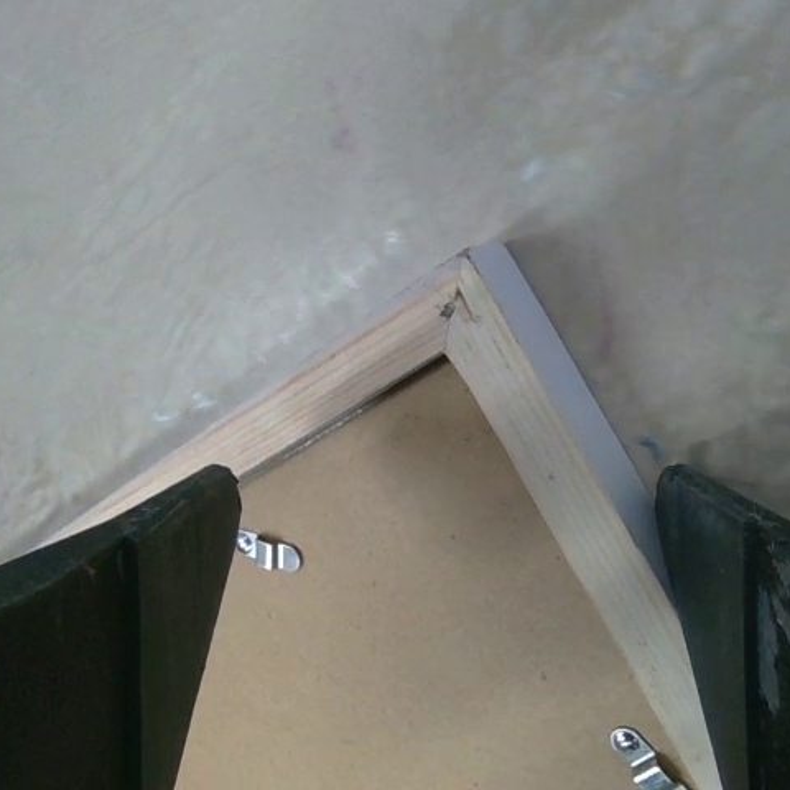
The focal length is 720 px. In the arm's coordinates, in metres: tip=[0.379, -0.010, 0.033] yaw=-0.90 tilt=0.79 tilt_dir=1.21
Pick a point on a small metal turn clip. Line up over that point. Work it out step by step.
Small metal turn clip: at (274, 555)
Spot straight below the gripper: (479, 458)
Offset right in the image ≈ -0.061 m
Offset up in the image ≈ -0.036 m
Image right, in the arm's axes = (cos(yaw), sin(yaw)) = (cos(-0.90), sin(-0.90)) = (0.622, -0.783)
Image up, in the arm's axes = (-sin(yaw), cos(yaw)) = (0.783, 0.622)
Move = offset right × image right + offset up × image up = -0.061 × (0.622, -0.783) + (-0.036) × (0.783, 0.622) = (-0.066, 0.025) m
New position = tip + move = (0.379, -0.010) + (-0.066, 0.025) = (0.313, 0.015) m
Length of the move = √((-0.066)² + 0.025²) = 0.071 m
Lined up before the move (within 0.02 m)? 0.071 ≥ 0.02, so no
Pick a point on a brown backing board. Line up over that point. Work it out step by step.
Brown backing board: at (418, 667)
Spot straight below the gripper: (479, 458)
Offset right in the image ≈ -0.017 m
Offset up in the image ≈ -0.060 m
Image right, in the arm's axes = (cos(yaw), sin(yaw)) = (cos(-0.90), sin(-0.90)) = (0.622, -0.783)
Image up, in the arm's axes = (-sin(yaw), cos(yaw)) = (0.783, 0.622)
Move = offset right × image right + offset up × image up = -0.017 × (0.622, -0.783) + (-0.060) × (0.783, 0.622) = (-0.058, -0.024) m
New position = tip + move = (0.379, -0.010) + (-0.058, -0.024) = (0.321, -0.034) m
Length of the move = √((-0.058)² + (-0.024)²) = 0.063 m
Lined up before the move (within 0.02 m)? 0.063 ≥ 0.02, so no
